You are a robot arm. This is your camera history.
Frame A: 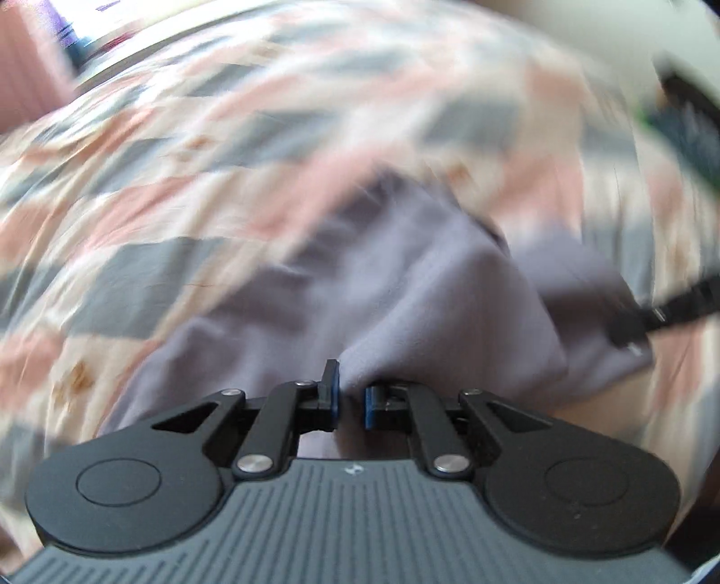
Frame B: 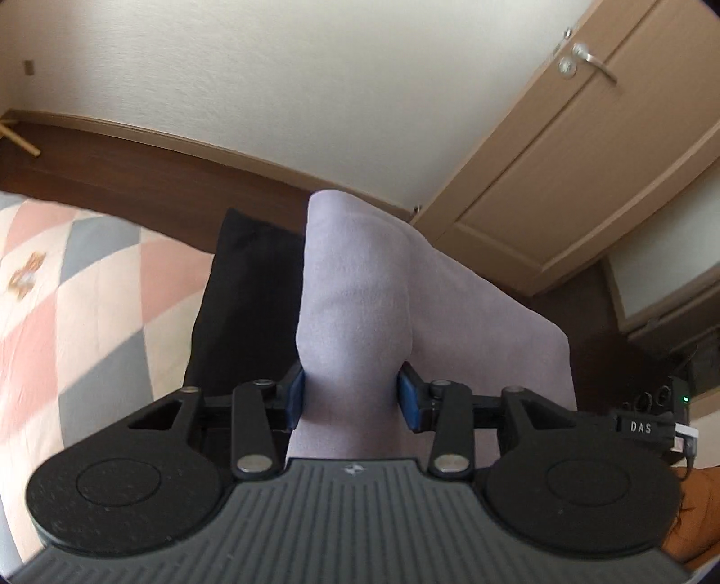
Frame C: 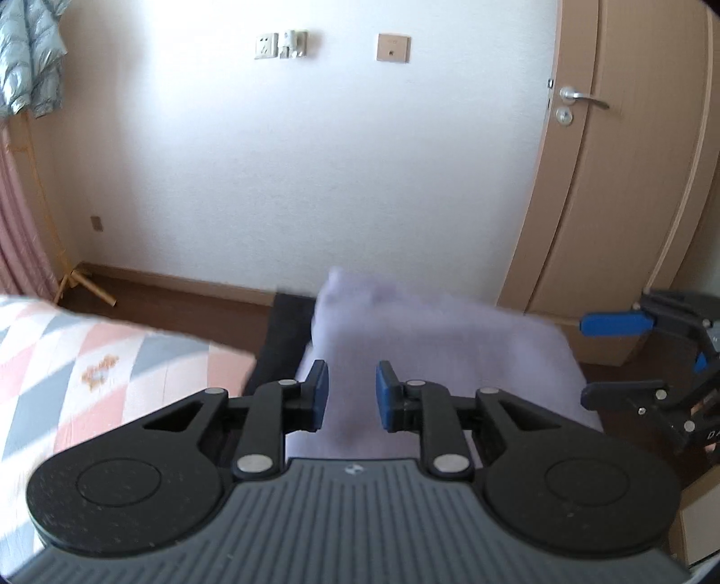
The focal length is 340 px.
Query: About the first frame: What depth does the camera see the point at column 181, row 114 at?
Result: ~19.3 inches
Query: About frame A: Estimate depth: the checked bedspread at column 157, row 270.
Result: ~12.3 inches
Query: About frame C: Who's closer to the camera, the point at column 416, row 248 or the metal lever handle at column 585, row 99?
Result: the metal lever handle at column 585, row 99
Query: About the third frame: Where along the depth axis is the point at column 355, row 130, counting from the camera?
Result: ~40.2 inches
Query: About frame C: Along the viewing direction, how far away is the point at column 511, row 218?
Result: ~43.6 inches
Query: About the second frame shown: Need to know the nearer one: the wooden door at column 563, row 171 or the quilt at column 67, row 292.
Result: the quilt
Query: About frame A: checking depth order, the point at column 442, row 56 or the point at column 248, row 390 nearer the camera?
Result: the point at column 248, row 390
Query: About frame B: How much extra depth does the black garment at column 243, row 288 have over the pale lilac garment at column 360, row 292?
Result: ~5.7 inches
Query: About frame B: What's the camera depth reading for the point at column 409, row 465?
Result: ~2.4 inches
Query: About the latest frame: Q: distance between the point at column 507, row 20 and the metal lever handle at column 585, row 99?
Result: ~13.8 inches
